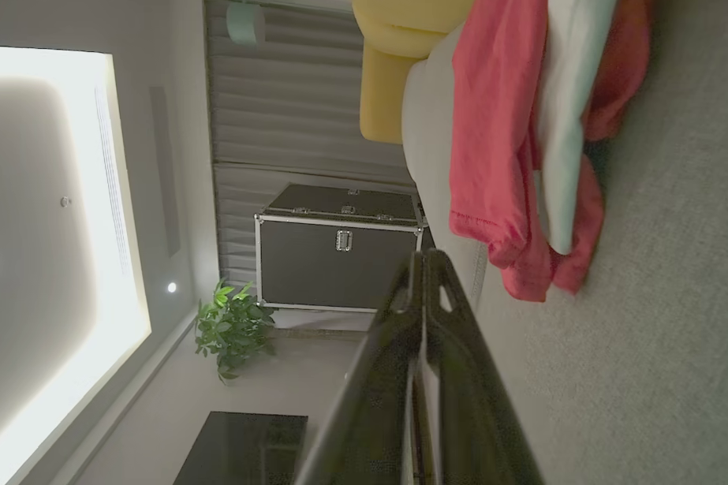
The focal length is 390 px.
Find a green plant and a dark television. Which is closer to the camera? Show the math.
Green plant: at (233, 318), depth ~ 321.8 cm
Dark television: at (247, 448), depth ~ 254.7 cm
Depths: 254.7 < 321.8
Answer: dark television
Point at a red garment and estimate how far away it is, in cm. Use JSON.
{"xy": [502, 40], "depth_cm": 20.9}
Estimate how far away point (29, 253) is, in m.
2.012
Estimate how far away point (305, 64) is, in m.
3.364
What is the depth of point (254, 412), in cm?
293.2
